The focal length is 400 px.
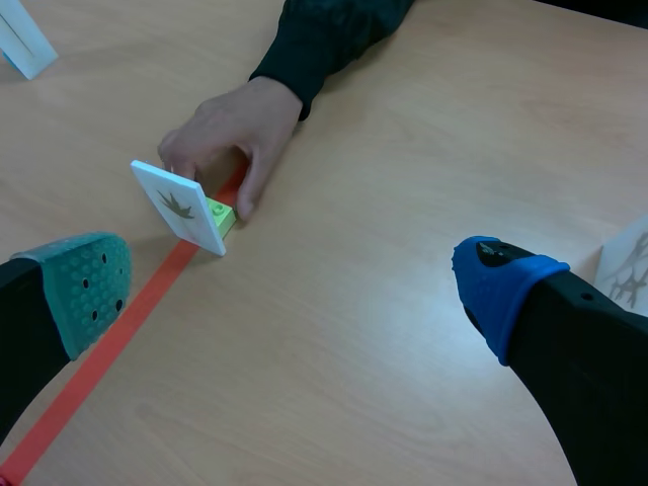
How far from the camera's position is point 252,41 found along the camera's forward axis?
0.488 meters

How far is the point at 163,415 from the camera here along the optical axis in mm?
292

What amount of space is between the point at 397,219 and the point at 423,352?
0.404 feet

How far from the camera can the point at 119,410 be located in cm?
29.4

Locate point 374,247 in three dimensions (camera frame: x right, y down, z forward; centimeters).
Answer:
(3.9, 0.6, 35.5)

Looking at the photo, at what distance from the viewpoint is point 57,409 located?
0.294m

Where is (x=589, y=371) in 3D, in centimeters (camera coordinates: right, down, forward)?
(4.5, 2.3, 6.8)

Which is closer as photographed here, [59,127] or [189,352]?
[189,352]

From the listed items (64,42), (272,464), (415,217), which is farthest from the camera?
(64,42)

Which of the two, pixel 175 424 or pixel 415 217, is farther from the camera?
pixel 415 217

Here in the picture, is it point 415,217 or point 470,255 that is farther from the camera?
point 415,217

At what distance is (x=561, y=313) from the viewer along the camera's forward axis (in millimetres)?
75

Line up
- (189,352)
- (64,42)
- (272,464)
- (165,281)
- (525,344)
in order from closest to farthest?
(525,344) < (272,464) < (189,352) < (165,281) < (64,42)

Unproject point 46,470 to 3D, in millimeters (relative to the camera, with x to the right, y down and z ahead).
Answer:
(-201, 162, 276)

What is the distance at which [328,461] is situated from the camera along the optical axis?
278 mm

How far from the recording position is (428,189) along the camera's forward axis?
383 mm

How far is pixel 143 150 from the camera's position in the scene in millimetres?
409

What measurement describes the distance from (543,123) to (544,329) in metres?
0.414

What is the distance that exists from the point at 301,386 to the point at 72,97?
1.351 ft

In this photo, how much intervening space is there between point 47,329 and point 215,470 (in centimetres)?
24.2

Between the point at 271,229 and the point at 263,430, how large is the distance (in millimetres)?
168

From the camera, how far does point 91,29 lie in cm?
50.2

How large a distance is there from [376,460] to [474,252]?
232 millimetres
